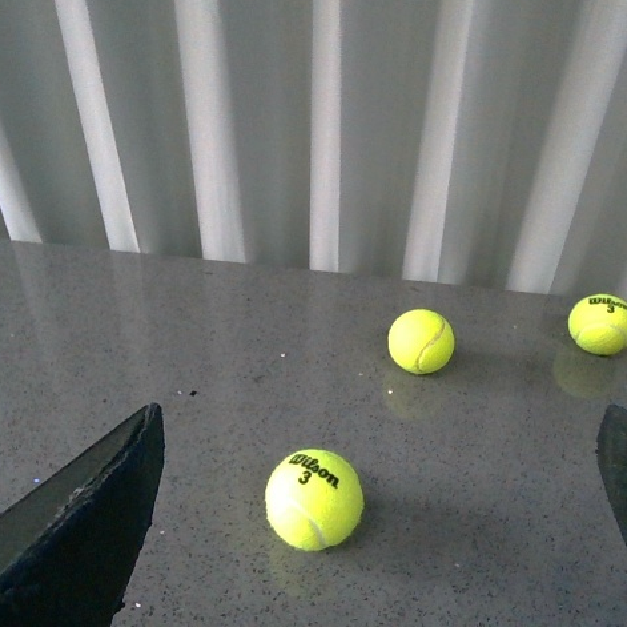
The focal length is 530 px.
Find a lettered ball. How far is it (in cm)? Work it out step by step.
Pixel: (602, 320)
Opposite edges: (603, 294), (603, 354)
Size in pixels = 354 - 294 = 60 px
True size ~ 6.7 cm
Depth = focal length * true size / size in pixels = 530 * 6.7 / 60 = 59.2 cm
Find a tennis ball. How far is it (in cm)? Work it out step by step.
Pixel: (316, 497)
Opposite edges: (298, 452), (327, 546)
Size in pixels = sqrt((327 - 298)**2 + (546 - 452)**2) = 98 px
True size ~ 6.4 cm
Depth = focal length * true size / size in pixels = 530 * 6.4 / 98 = 34.6 cm
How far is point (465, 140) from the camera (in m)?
0.621
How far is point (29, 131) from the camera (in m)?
0.714
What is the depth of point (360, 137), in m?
0.642
